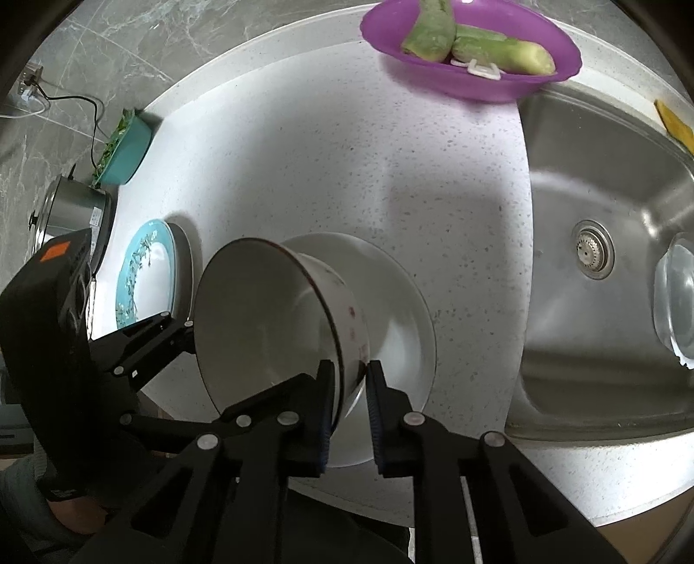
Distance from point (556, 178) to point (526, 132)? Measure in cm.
approximately 12.6 cm
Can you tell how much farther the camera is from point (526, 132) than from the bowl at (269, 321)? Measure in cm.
approximately 8.7 cm
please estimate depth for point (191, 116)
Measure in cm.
approximately 34.5 cm
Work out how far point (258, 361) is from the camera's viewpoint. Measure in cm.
approximately 16.3 cm
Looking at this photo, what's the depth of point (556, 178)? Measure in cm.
approximately 31.1 cm
